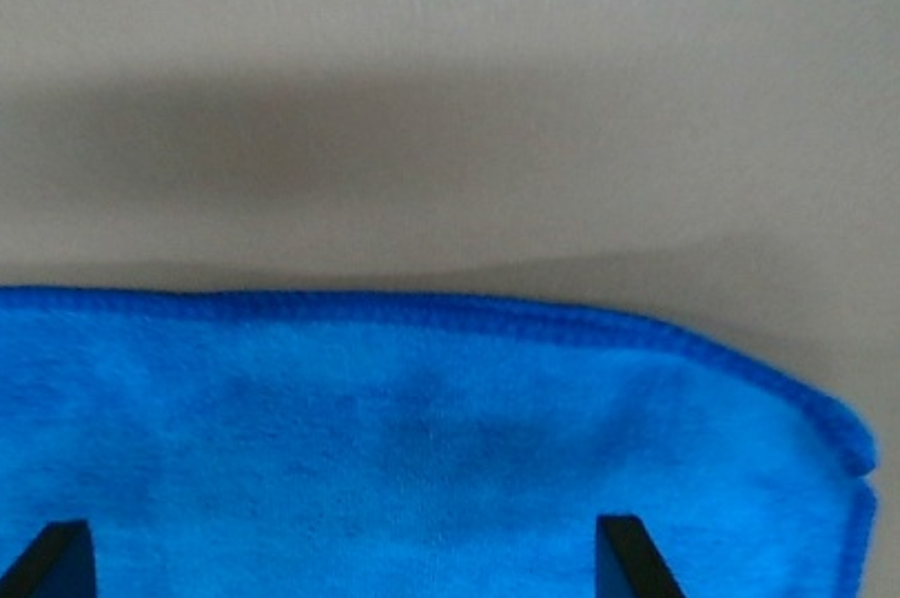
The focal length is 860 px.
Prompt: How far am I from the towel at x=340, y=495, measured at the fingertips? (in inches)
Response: My estimate: 2.1 inches.

